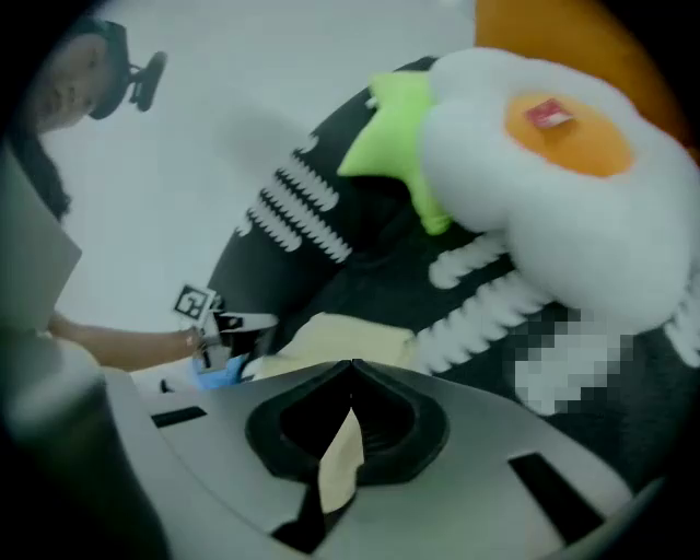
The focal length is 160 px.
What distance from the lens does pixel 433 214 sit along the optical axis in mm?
225

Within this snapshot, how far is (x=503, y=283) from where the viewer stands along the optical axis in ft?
0.370

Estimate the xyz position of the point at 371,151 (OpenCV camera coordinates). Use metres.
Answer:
(0.028, -0.210, 0.229)

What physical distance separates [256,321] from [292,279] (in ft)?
0.546

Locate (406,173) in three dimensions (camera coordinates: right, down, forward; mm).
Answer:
(81, -166, 224)

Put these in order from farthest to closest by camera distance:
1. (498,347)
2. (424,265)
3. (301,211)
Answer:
(301,211), (424,265), (498,347)

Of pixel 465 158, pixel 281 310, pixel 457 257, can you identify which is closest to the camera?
pixel 465 158

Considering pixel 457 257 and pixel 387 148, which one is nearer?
pixel 457 257

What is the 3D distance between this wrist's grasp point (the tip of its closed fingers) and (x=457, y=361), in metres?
0.092

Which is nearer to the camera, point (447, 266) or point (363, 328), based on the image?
point (447, 266)

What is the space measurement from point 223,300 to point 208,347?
0.314 m

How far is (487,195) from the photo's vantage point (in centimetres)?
11.3

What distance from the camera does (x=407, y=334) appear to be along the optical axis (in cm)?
16.7

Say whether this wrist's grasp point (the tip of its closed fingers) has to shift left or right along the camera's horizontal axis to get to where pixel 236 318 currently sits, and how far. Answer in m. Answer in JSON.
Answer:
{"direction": "left", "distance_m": 0.199}

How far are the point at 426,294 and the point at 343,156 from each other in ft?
1.044

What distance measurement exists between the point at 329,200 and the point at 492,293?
33.3 cm

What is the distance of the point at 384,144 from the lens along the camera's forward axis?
20.9 cm

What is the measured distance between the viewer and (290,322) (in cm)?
44.0

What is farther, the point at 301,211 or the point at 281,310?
the point at 281,310

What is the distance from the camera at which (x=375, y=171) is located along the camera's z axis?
25.7cm

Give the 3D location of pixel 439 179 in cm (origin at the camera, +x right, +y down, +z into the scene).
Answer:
(9.7, -11.4, 15.9)

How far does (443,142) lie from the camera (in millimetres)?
130

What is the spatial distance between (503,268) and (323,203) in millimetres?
338

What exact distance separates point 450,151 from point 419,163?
70 mm

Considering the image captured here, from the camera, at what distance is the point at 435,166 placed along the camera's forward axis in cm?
15.4

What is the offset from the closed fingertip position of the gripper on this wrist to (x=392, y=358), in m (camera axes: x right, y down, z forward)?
(0.047, 0.030, 0.056)

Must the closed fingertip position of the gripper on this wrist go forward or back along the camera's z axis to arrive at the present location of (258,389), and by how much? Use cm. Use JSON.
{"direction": "back", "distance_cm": 4.5}
